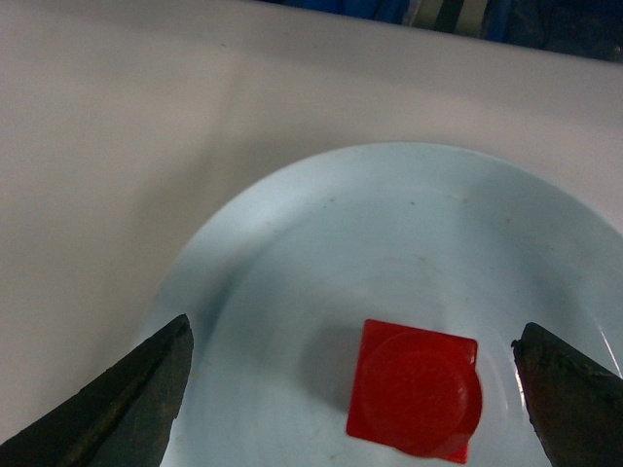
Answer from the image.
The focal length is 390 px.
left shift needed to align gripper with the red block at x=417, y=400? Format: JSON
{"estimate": false}

